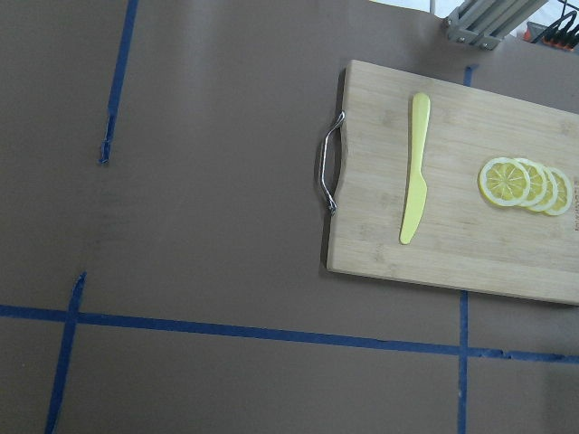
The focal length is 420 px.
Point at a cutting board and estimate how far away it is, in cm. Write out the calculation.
Location: (507, 252)
Edge pixels: (446, 288), (475, 89)
Size in the image = √((475 − 446)² + (288 − 89)²) = 201 px
Real size ≈ 24.2 cm
Depth = focal length × real size ÷ size in the image = 420 × 24.2 ÷ 201 = 50.6 cm
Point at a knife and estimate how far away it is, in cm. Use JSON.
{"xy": [414, 171], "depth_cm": 46.8}
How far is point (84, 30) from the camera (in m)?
0.428
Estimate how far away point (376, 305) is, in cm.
44.8
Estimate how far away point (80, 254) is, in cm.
39.3
